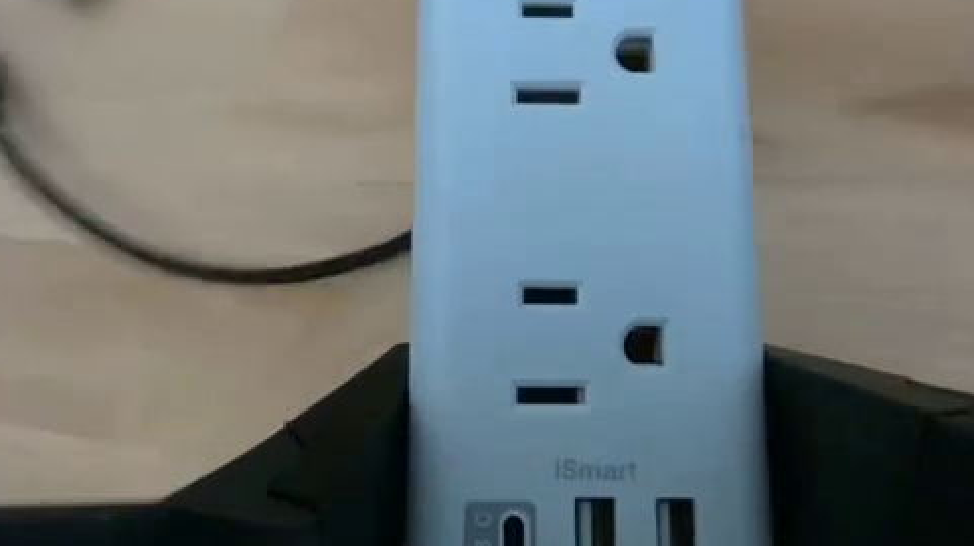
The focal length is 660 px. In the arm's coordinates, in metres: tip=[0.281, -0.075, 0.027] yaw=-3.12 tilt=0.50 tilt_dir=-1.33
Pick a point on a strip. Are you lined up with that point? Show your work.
Strip: at (586, 235)
Where the gripper would land: (559, 368)
Offset right in the image ≈ 0.004 m
Offset up in the image ≈ 0.018 m
Image right, in the arm's axes = (cos(yaw), sin(yaw)) = (cos(-3.12), sin(-3.12)) = (-1.000, -0.022)
Image up, in the arm's axes = (-sin(yaw), cos(yaw)) = (0.022, -1.000)
Move = offset right × image right + offset up × image up = 0.004 × (-1.000, -0.022) + 0.018 × (0.022, -1.000) = (-0.004, -0.018) m
Goal = tip + move = (0.281, -0.075) + (-0.004, -0.018) = (0.277, -0.093) m
Distance to move = √((-0.004)² + (-0.018)²) = 0.018 m
Lined up (within 0.02 m)? 0.018 < 0.02, so yes
